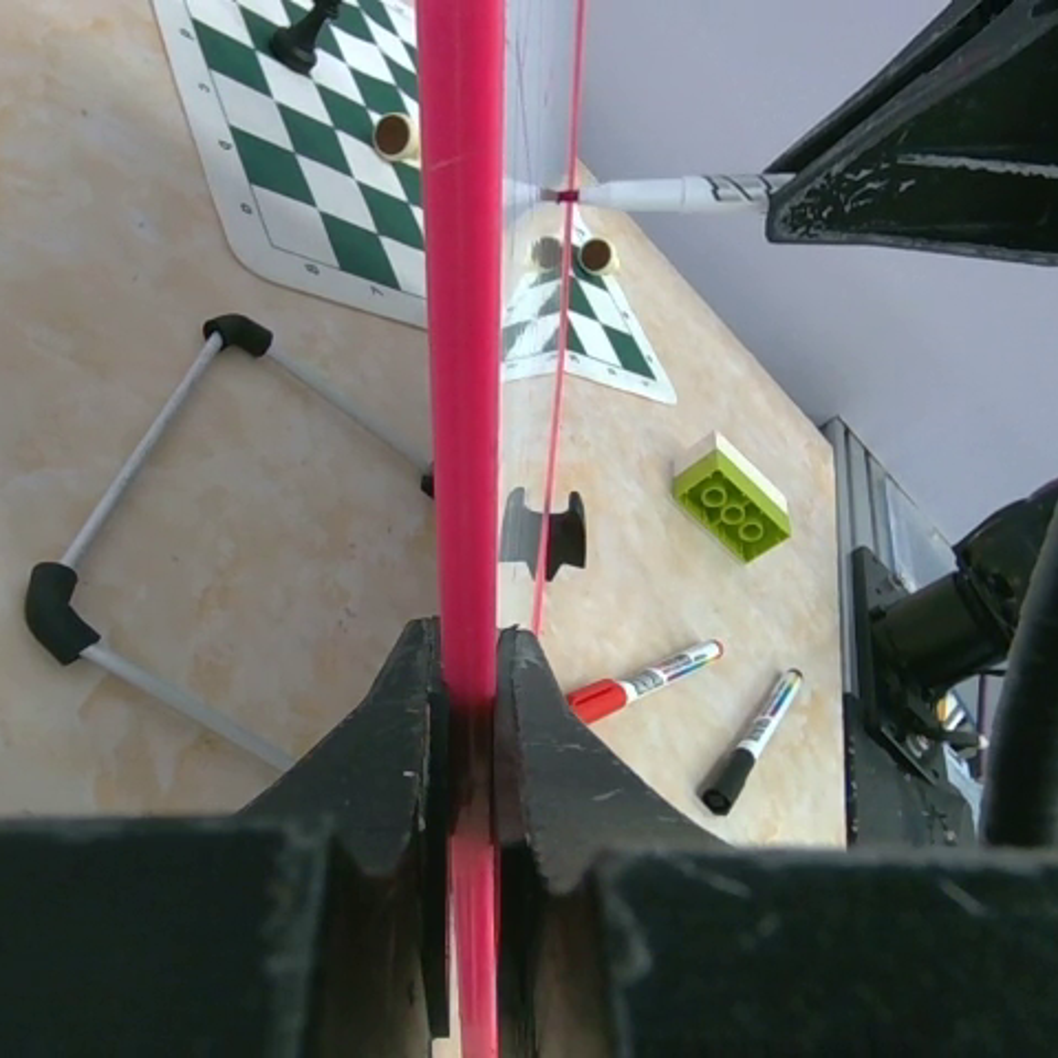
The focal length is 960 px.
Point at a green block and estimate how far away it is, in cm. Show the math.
Location: (730, 497)
Edges: (685, 457), (779, 543)
Apparent size = sqrt((779 - 685)^2 + (543 - 457)^2) = 127 px
Physical size ≈ 7.5 cm
Distance from the camera = focal length * physical size / apparent size = 960 * 7.5 / 127 = 56.7 cm
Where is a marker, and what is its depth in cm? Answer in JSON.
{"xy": [730, 781], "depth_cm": 40.2}
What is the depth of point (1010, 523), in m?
0.54
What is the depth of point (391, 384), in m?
0.40
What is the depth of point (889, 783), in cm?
51.5
